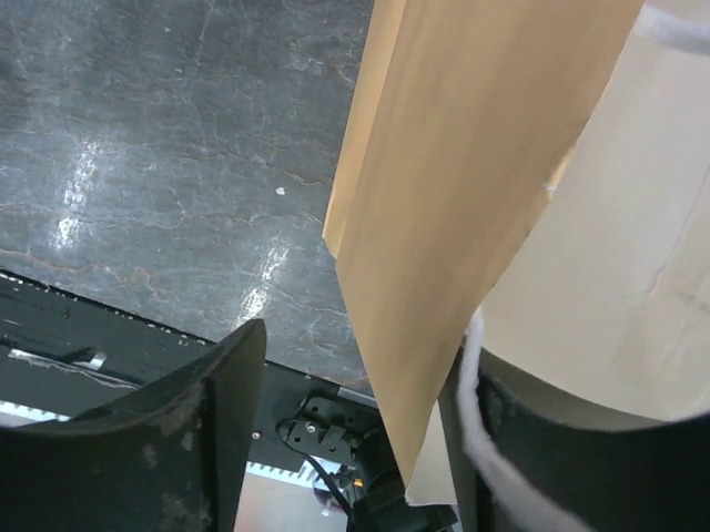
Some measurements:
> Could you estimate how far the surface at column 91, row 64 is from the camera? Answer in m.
0.299 metres.
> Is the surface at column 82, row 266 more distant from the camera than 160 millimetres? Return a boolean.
True
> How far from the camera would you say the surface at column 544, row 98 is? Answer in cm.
10.3 centimetres.
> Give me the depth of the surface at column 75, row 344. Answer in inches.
14.4 inches.
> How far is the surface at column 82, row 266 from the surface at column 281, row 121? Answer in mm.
197 millimetres.
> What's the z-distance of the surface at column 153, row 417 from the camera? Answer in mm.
70 millimetres.
